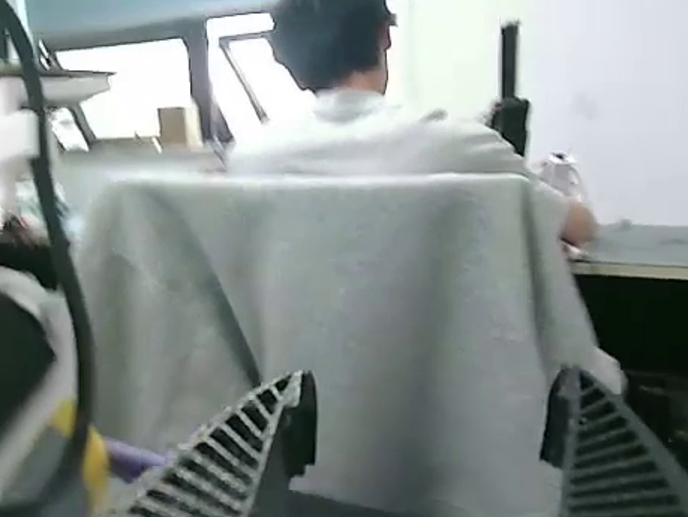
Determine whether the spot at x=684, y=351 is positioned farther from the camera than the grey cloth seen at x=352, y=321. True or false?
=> true
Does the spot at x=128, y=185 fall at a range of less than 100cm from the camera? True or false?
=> true
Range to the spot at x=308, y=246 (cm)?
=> around 60.1cm
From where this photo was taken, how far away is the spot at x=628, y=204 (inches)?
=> around 64.2in
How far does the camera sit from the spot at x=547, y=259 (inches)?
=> around 23.1in
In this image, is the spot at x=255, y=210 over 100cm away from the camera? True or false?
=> false
